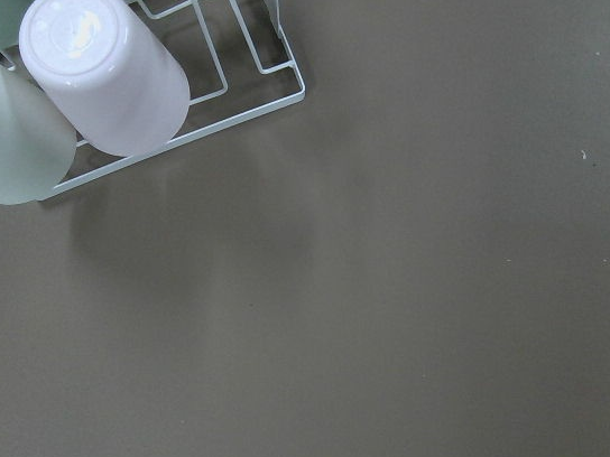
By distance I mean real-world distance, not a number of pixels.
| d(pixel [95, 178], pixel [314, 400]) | 24.1 cm |
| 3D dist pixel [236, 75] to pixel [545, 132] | 25.1 cm |
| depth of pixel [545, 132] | 42.0 cm |
